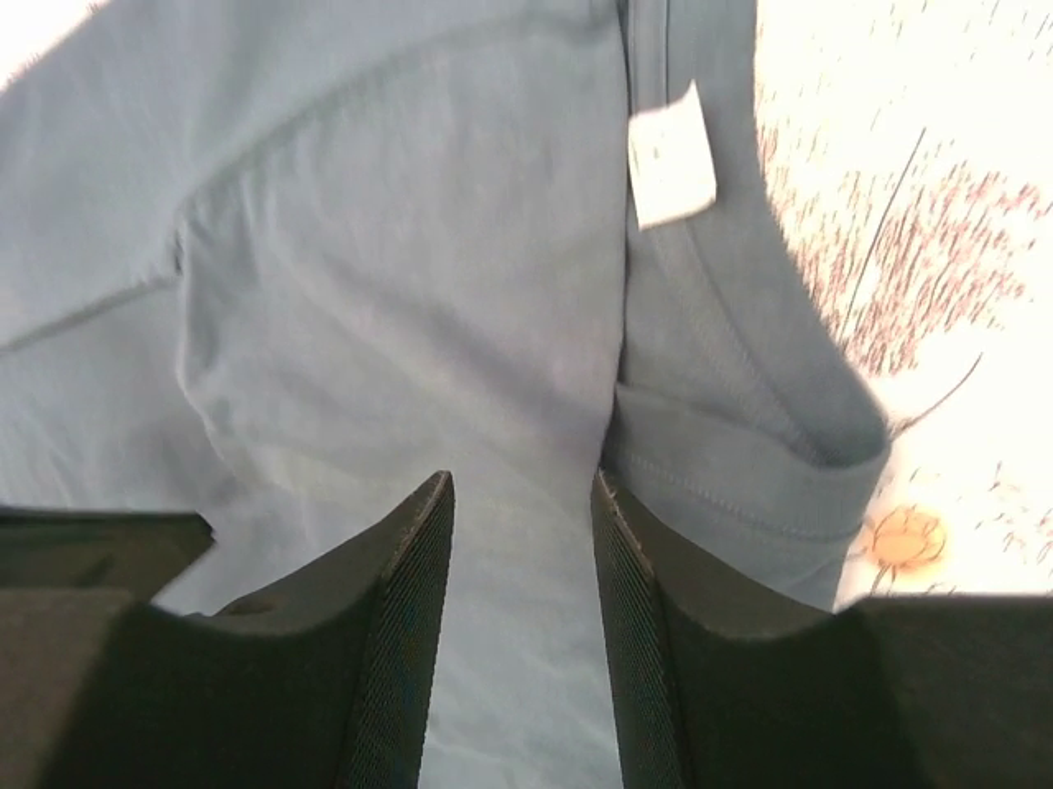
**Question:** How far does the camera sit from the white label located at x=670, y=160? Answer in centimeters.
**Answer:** 17.2 cm.

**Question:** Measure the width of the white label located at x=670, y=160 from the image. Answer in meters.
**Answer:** 0.021 m.

